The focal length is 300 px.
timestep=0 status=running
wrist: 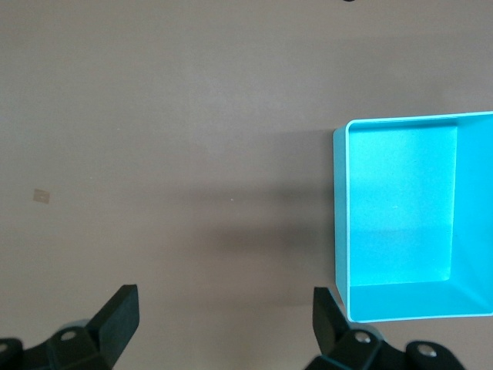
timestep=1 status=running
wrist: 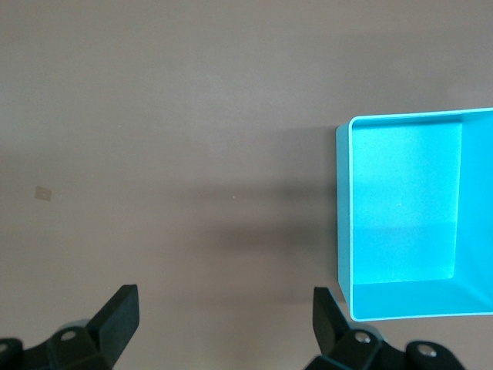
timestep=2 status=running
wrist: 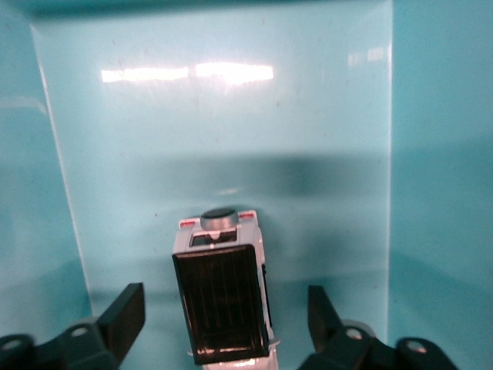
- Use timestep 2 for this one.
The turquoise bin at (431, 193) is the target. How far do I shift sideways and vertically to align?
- Correction is 11.4 cm to the right and 5.5 cm up.
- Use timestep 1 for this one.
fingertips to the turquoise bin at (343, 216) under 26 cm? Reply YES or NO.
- NO
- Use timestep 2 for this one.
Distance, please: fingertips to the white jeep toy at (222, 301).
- 0.6 cm from the fingertips.
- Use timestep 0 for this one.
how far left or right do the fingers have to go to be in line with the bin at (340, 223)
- Approximately 16.9 cm to the right.
